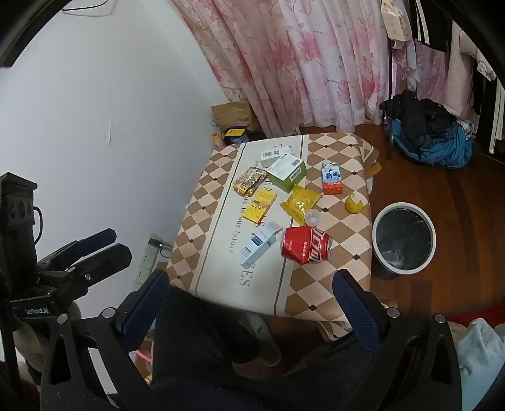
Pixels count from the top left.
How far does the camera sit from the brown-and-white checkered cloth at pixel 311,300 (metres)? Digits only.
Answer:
0.372
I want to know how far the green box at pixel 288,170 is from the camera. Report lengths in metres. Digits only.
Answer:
0.498
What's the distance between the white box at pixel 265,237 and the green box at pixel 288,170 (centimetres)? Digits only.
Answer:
18.6
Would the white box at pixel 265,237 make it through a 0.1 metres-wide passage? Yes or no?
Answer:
Yes.
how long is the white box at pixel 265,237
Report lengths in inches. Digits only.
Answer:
5.1
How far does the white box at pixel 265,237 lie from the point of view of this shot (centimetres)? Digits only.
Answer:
45.4
